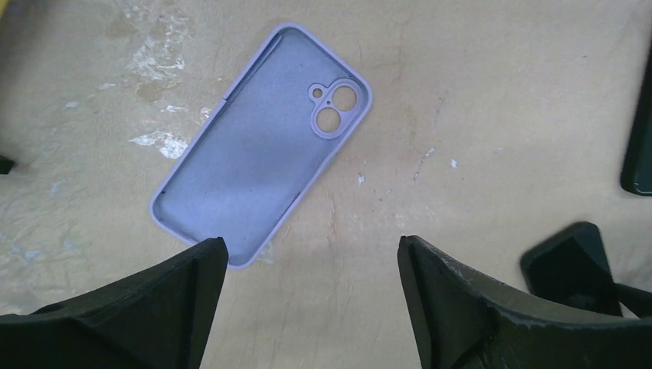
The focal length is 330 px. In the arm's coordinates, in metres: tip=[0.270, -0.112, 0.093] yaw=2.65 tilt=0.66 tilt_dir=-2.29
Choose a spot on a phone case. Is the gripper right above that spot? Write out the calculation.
Phone case: at (259, 154)
Going straight down, the gripper lands at: (300, 205)
Offset right in the picture ≈ -0.025 m
Offset up in the picture ≈ 0.034 m
Picture right, in the arm's axes = (cos(yaw), sin(yaw)) = (cos(2.65), sin(2.65)) = (-0.882, 0.472)
Picture up, in the arm's axes = (-sin(yaw), cos(yaw)) = (-0.472, -0.882)
Move = offset right × picture right + offset up × picture up = -0.025 × (-0.882, 0.472) + 0.034 × (-0.472, -0.882) = (0.006, -0.042) m
New position = tip + move = (0.270, -0.112) + (0.006, -0.042) = (0.276, -0.154) m
Distance to move = √(0.006² + (-0.042)²) = 0.042 m
Lined up (within 0.02 m)? 0.042 ≥ 0.02, so no
